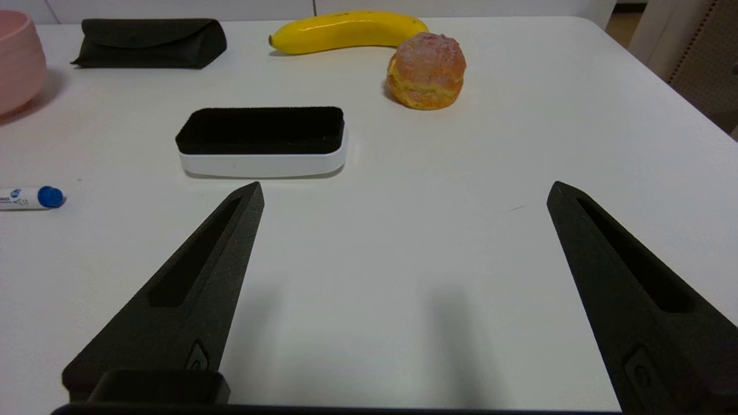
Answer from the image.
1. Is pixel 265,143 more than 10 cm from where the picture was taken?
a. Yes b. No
a.
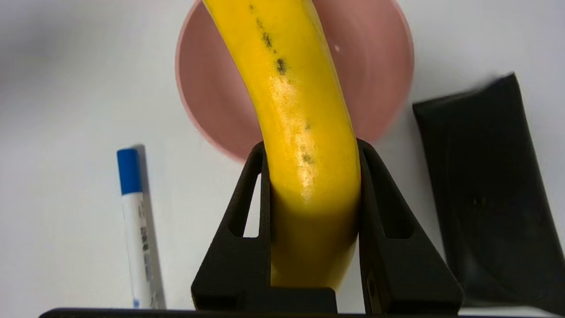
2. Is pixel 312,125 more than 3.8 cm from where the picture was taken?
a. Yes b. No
a.
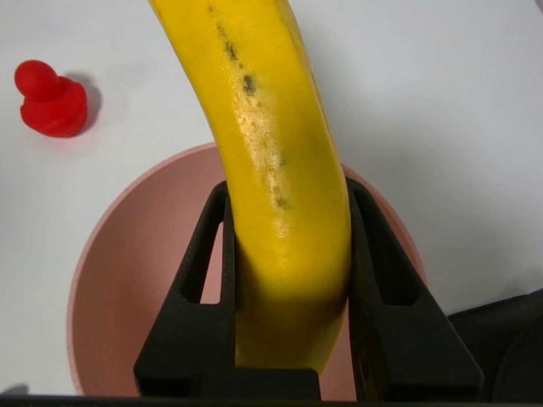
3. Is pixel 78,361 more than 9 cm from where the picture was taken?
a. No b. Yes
b.
